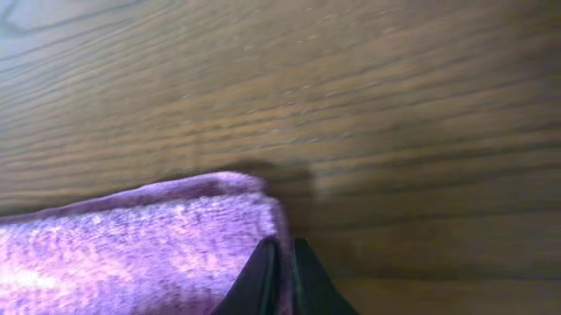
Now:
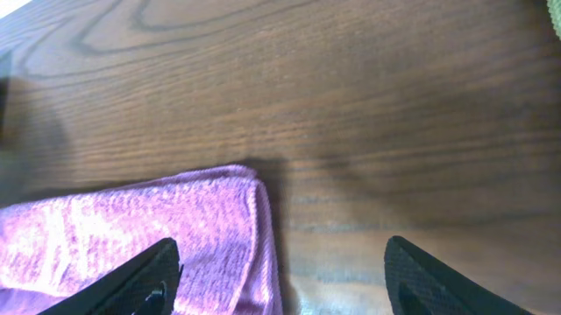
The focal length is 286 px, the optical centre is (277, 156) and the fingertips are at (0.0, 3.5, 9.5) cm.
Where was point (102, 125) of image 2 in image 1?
[25, 123]
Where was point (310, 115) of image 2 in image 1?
[282, 100]
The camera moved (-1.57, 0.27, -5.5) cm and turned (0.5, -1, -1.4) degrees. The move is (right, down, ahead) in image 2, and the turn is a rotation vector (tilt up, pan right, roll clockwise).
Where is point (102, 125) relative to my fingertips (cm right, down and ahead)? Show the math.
In image 1: (25, 123)
Lens distortion: small
Corrected for the turn = (25, 123) rotated by (-0.5, 1, 1.4) degrees = (35, 120)
Disparity in x = 35 - 102 = -67 px
Pixels from centre = 35 - 277 = -242 px
Depth = (focal length · move right - pixels from centre · move ahead) / disparity = (286 · (-1.57) - (-242) · (-5.5)) / (-67) = (-449.02 - 1331) / (-67) = -1780.02 / (-67) = 26.6 cm
Right of the camera ≈ -16.5 cm
Down from the camera ≈ -2.9 cm
From the fingertips = (right, down, depth) - fingertips = (-16.5, -2.9, 26.6) - (0.0, 3.5, 9.5) = (-16.5, -6.4, 17.1) cm
Between the fingers? no
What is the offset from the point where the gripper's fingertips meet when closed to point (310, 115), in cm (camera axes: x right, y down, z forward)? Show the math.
In image 1: (282, 100)
Lens distortion: small
Corrected for the turn = (282, 100) rotated by (-0.5, 1, 1.4) degrees = (288, 103)
Disparity in x = 288 - 310 = -22 px
Pixels from centre = 288 - 277 = 11 px
Depth = (focal length · move right - pixels from centre · move ahead) / disparity = (286 · (-1.57) - 11 · (-5.5)) / (-22) = (-449.02 - (-60.5)) / (-22) = -388.52 / (-22) = 17.7 cm
Right of the camera = (x - centre x) · depth / focal length = (310 - 277) · 17.7 / 286 = 2.0 cm
Down from the camera = (y - centre y) · depth / focal length = (115 - 156) · 17.7 / 286 = -2.5 cm
From the fingertips = (right, down, depth) - fingertips = (2.0, -2.5, 17.7) - (0.0, 3.5, 9.5) = (2.0, -6.0, 8.2) cm
Between the fingers? no
